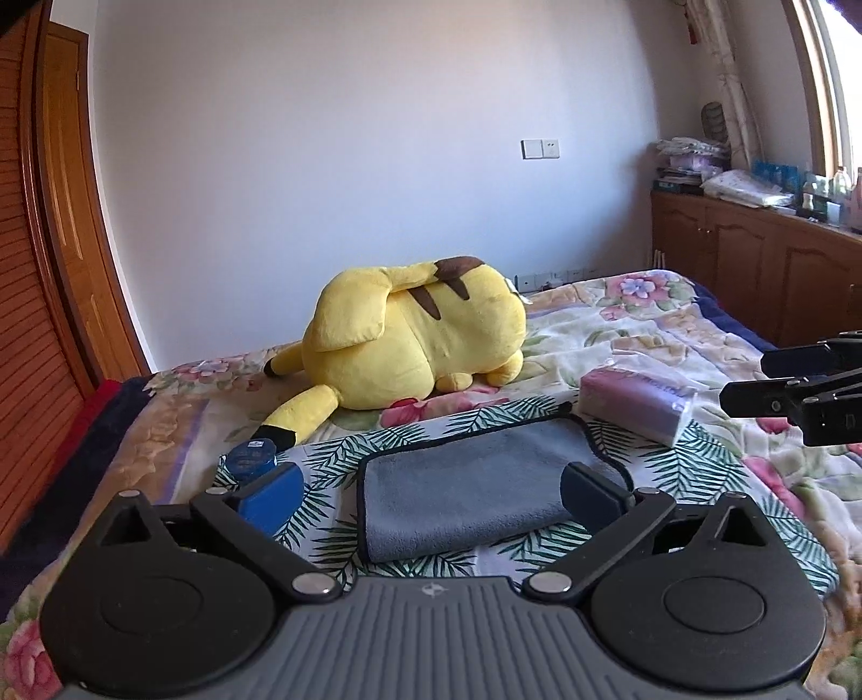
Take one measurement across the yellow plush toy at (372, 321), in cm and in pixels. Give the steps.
Physical size ≈ 22.2 cm
Endpoints: (357, 269), (396, 400)
Size in pixels = √((396 - 357)² + (400 - 269)²) = 137 px
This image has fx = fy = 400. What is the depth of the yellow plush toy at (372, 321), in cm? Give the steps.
Depth = focal length · physical size / size in pixels = 400 · 22.2 / 137 = 64.8 cm
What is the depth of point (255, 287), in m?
1.551
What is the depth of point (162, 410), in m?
0.655
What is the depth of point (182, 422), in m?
0.628
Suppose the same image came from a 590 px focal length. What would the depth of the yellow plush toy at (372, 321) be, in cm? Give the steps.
Depth = focal length · physical size / size in pixels = 590 · 22.2 / 137 = 95.6 cm
